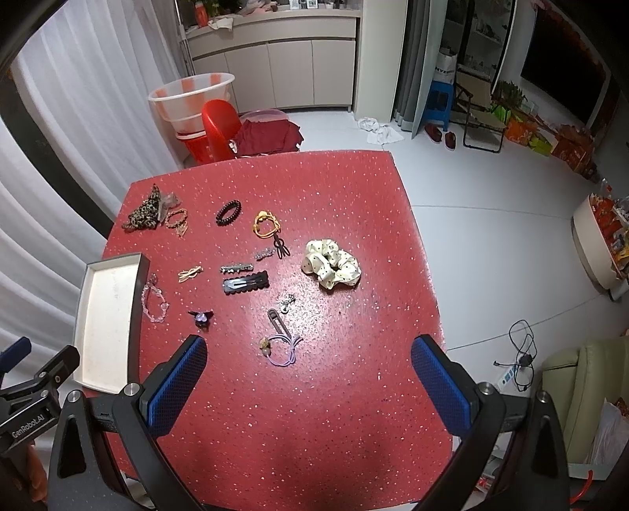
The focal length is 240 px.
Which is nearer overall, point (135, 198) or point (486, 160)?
point (135, 198)

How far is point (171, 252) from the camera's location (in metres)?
0.45

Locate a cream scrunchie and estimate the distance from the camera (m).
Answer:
(332, 263), 0.396 m

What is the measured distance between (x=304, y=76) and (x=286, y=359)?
5.729 feet

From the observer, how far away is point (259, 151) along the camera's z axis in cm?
95.4

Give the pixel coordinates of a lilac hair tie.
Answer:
(281, 348)

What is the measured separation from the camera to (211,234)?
46.4 centimetres

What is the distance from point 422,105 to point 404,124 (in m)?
0.23

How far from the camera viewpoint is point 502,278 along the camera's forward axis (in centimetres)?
97.2

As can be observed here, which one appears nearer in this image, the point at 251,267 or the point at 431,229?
the point at 251,267

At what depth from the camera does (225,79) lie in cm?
96.8

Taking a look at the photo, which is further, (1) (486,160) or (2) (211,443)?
(1) (486,160)

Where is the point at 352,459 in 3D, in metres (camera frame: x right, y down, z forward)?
(0.067, 0.291, 0.280)

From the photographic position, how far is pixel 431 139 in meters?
1.45

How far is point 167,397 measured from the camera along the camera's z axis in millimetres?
69

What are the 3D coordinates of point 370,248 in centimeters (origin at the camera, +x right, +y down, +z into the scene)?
(11.4, -3.6, 43.3)

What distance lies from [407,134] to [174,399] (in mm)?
1899

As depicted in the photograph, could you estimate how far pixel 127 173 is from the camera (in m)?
0.72

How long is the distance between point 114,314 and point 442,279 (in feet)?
3.93
